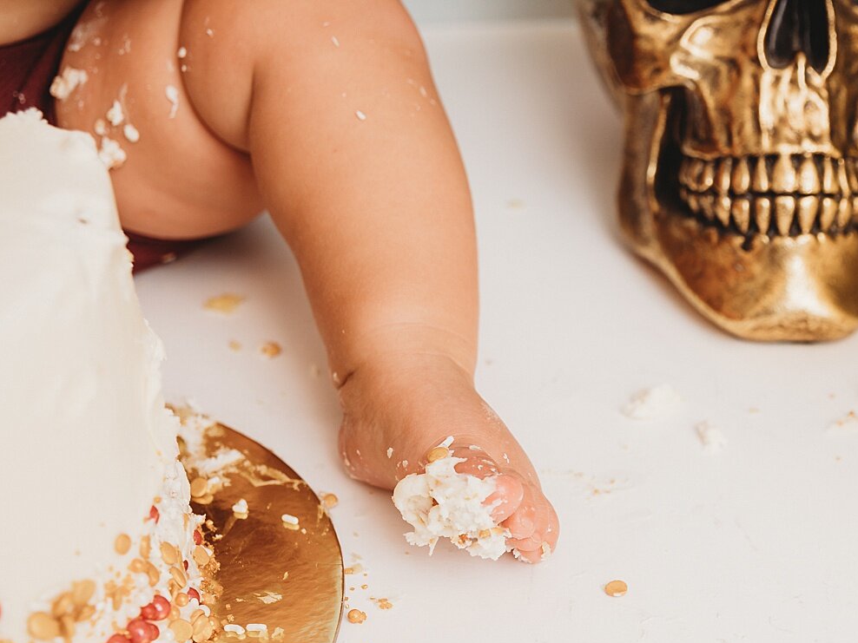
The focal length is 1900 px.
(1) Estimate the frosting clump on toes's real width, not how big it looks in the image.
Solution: About 0.046 meters
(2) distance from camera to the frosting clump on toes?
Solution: About 0.707 meters
